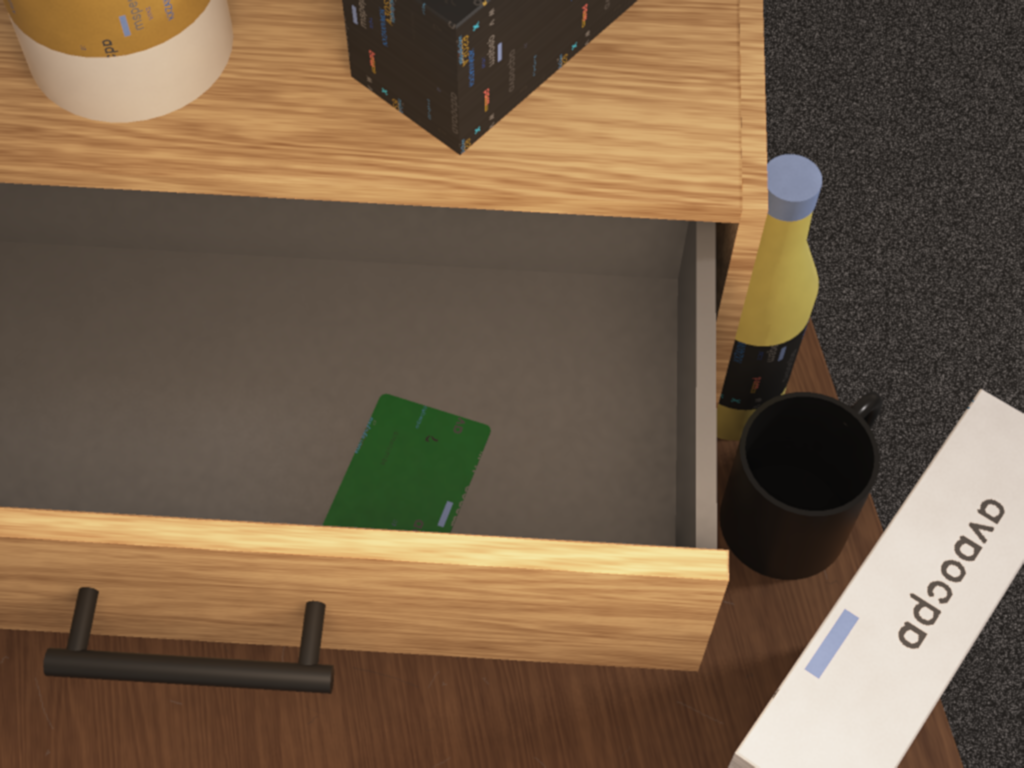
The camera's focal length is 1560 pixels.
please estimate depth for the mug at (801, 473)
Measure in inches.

It's 37.9 inches away.

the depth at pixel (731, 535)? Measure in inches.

Approximately 36.5 inches.

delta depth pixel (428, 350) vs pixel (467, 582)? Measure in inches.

Pixel (428, 350) is farther by 5.7 inches.

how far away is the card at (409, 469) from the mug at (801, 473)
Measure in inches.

Around 13.8 inches, point to point.

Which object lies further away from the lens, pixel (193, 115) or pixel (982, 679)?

Pixel (982, 679) is the farther one.

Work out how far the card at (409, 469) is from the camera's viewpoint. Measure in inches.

Roughly 27.4 inches from the viewpoint.

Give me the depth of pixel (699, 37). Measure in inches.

The camera is 26.7 inches from pixel (699, 37).

